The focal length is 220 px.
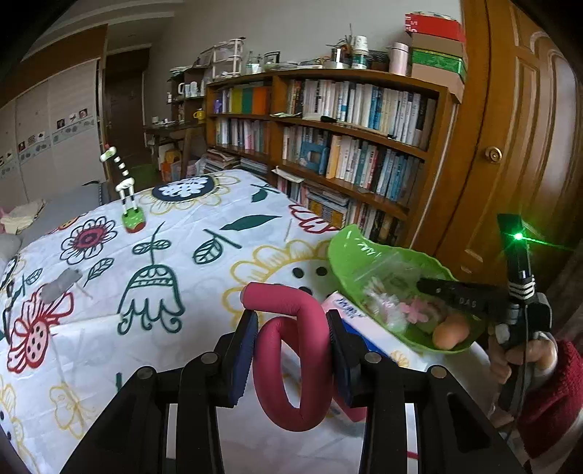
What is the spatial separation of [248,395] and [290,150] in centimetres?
116.7

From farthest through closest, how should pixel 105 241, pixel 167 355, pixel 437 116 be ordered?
pixel 437 116, pixel 105 241, pixel 167 355

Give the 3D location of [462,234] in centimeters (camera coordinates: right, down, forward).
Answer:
(74.4, -9.9, 77.9)

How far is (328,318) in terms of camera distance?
111 millimetres

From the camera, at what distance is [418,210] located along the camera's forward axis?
734mm

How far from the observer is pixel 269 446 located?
0.467 feet

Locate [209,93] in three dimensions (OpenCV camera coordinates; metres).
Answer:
(-0.628, -1.227, 1.278)

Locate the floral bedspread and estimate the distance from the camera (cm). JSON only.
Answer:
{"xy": [146, 263], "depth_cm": 28.1}

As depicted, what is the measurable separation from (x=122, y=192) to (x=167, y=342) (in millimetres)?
271

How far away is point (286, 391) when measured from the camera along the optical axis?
0.186 metres

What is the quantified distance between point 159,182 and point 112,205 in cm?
227.7

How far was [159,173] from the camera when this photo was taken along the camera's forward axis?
7.613 ft

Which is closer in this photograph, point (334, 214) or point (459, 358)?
point (459, 358)

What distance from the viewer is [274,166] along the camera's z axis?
1.148 m

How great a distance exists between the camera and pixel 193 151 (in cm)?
170.8

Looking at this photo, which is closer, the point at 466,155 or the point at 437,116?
the point at 437,116

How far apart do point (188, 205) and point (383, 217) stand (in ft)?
2.578

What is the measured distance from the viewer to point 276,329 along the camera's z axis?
0.108 meters

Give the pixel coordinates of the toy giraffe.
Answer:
(126,190)
